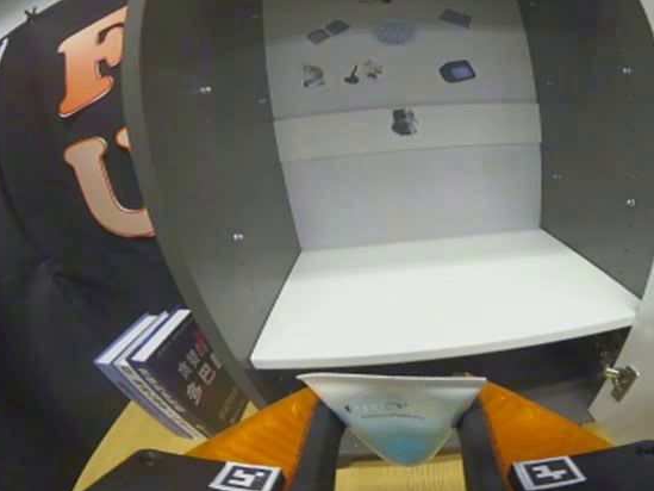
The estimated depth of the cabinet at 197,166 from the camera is 311mm.
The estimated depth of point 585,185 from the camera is 394mm.
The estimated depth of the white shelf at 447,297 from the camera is 403mm.
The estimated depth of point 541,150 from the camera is 508mm.
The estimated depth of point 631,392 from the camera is 298mm.
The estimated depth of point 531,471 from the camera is 65mm.
